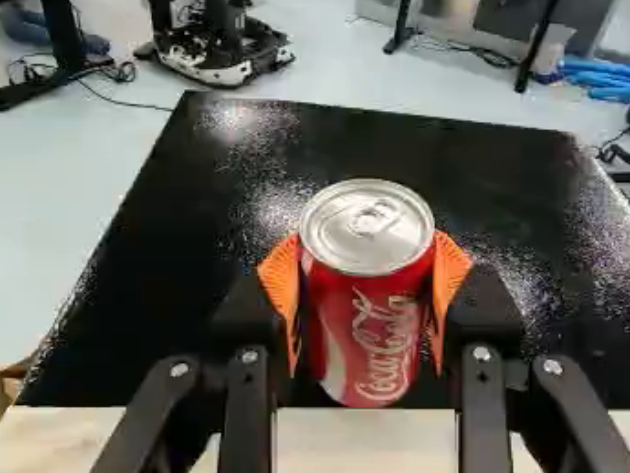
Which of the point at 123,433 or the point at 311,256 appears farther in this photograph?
the point at 311,256

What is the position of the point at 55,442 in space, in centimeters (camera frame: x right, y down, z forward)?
(-11.9, 9.4, 22.9)

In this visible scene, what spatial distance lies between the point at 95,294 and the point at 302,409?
0.149 metres

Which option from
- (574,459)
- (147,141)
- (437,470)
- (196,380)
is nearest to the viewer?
(574,459)

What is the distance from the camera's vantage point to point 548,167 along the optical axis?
0.440m

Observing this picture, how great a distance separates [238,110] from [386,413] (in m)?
0.343

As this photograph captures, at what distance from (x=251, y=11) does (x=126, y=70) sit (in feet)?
3.983

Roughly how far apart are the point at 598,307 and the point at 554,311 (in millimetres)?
38

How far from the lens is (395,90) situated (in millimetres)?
2302

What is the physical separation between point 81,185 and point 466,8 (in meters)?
2.567

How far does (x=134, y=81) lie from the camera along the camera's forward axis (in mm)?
2080

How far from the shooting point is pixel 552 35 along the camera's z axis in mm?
2494

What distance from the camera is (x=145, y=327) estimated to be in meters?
0.279

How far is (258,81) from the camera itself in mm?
2194

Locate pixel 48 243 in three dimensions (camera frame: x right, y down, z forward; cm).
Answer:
(-75.9, 1.2, 135.1)

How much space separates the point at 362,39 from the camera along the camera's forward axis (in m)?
2.805

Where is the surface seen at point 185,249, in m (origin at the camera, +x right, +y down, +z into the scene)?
(-0.091, 0.007, 0.327)

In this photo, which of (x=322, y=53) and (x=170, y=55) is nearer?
(x=170, y=55)

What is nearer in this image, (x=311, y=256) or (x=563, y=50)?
(x=311, y=256)

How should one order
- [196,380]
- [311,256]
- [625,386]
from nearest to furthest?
[196,380] → [311,256] → [625,386]

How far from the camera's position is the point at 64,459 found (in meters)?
0.224

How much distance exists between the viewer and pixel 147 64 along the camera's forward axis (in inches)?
86.86
